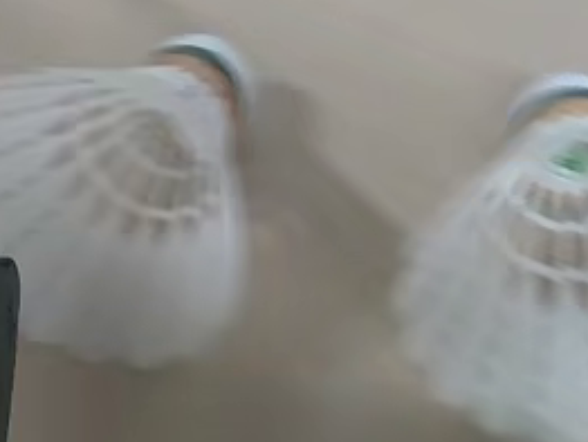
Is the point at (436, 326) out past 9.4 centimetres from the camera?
Yes
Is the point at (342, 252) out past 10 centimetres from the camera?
Yes
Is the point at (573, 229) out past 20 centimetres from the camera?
No
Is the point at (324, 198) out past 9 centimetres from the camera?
Yes
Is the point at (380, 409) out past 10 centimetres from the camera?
Yes
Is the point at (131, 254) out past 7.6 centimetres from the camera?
Yes
